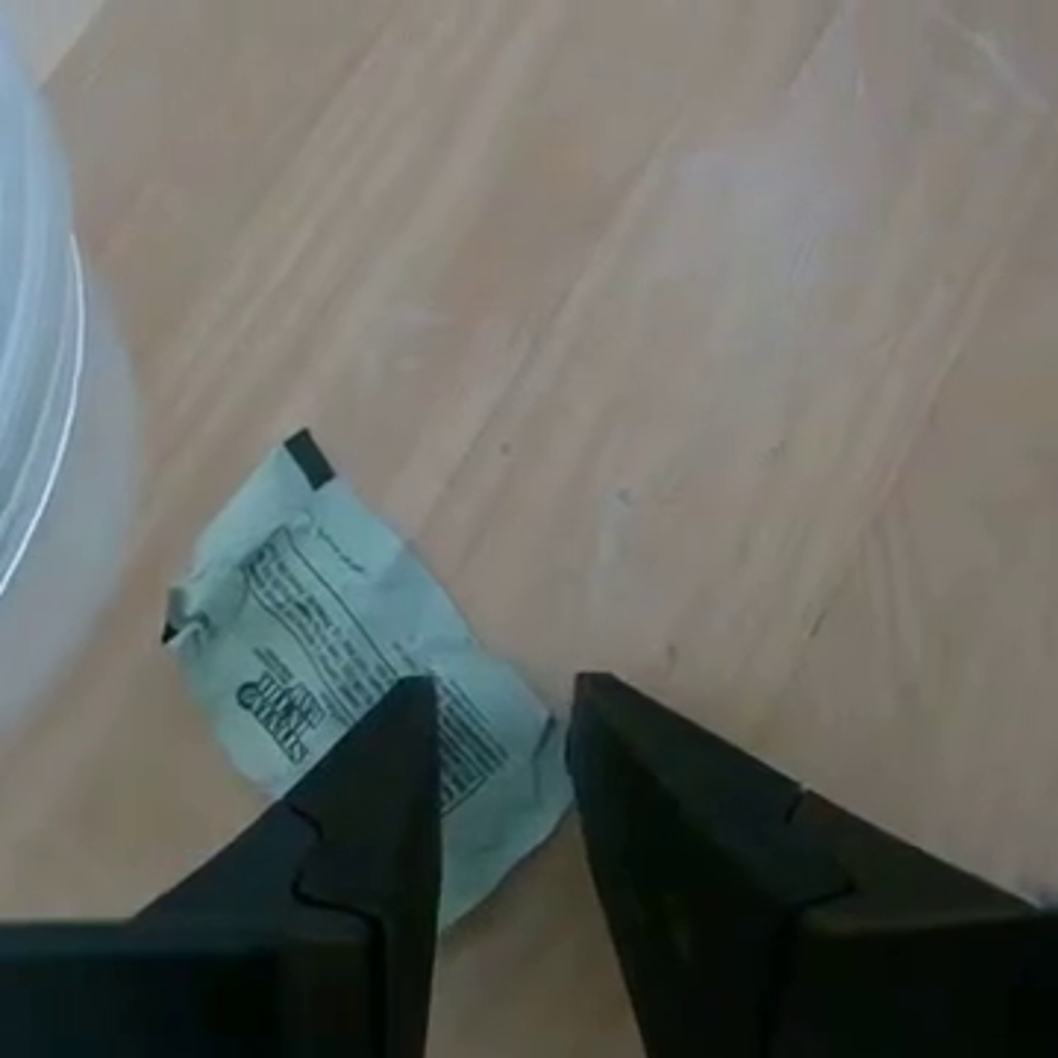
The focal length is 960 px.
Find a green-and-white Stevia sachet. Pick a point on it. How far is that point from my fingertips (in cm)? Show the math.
Where the fingertips would meet: at (501, 705), depth ≈ 11.0 cm
Green-and-white Stevia sachet: at (345, 636), depth ≈ 11.1 cm
Ahead = object depth − fingertip depth = 11.1 − 11.0 = 0.1 cm
Right of the fingertips ≈ -1.8 cm
Down from the fingertips ≈ -0.8 cm
Distance = √(ahead² + right² + down²) = √(0.1² + (-1.8)² + (-0.8)²) = 2.0 cm
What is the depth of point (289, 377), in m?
0.122
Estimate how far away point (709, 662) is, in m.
0.105
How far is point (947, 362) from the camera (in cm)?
10.9
